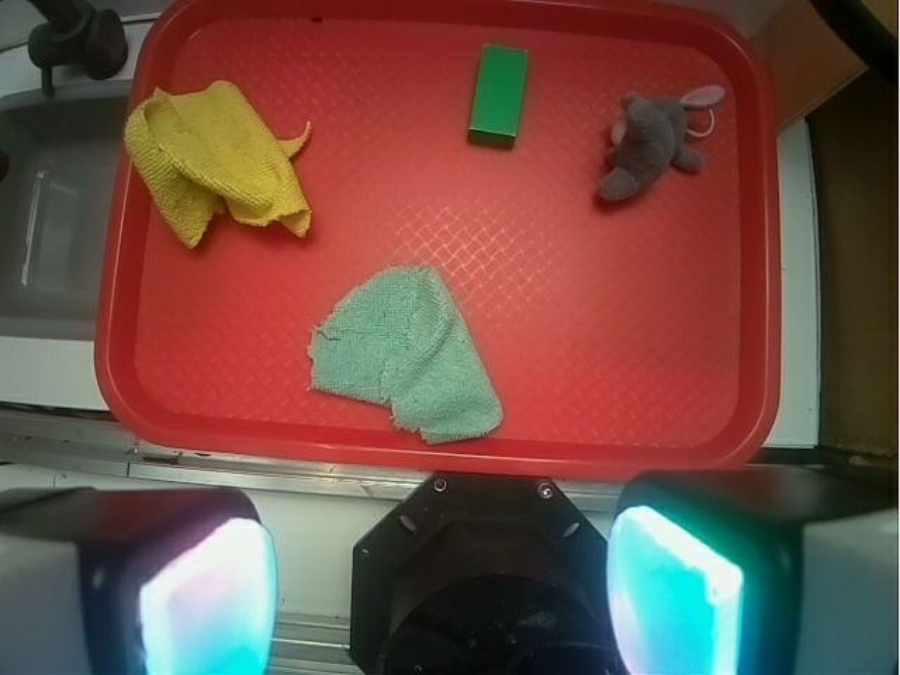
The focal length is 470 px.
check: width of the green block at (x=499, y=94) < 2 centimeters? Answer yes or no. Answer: no
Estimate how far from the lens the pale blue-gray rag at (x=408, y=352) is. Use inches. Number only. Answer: 11.0
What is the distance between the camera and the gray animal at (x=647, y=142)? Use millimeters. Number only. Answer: 259
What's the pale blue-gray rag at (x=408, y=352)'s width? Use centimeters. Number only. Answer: 9.0
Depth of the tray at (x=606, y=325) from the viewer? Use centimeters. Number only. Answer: 28.7
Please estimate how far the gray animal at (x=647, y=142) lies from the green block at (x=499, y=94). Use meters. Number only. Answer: 0.095
